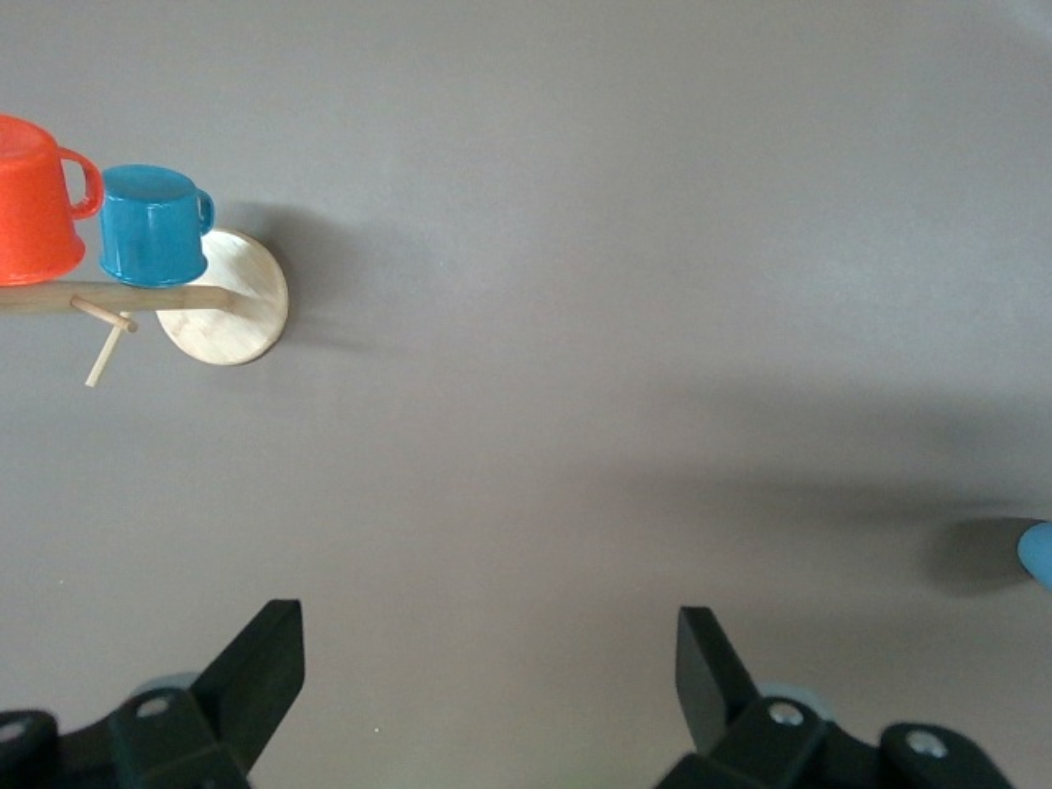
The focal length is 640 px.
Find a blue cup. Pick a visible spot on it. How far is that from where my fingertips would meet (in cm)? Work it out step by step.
Where the fingertips would meet: at (491, 642), depth: about 16.4 cm
Blue cup: at (155, 217), depth: about 45.6 cm
Forward = object depth - fingertip depth = 45.6 - 16.4 = 29.2 cm
Right of the fingertips: about -26.1 cm
Down from the fingertips: about -19.5 cm
Total distance = sqrt(forward^2 + right^2 + down^2) = sqrt(29.2^2 + (-26.1)^2 + (-19.5)^2) = 43.8 cm
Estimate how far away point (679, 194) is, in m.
0.586
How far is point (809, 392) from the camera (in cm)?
61.0
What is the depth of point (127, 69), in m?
0.593
